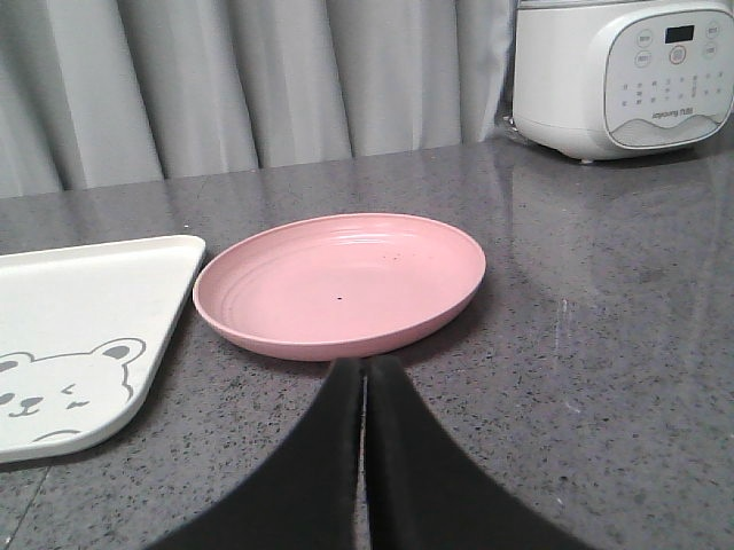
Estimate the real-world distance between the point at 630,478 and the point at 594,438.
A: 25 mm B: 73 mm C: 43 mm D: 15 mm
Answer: A
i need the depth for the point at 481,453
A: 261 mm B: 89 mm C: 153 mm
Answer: A
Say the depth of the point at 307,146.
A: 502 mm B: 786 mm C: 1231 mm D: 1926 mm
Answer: B
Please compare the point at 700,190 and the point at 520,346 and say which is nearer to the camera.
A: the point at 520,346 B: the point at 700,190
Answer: A
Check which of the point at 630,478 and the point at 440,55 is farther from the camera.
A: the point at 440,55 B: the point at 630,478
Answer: A
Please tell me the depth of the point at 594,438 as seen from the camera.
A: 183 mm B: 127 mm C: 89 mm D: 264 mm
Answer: D
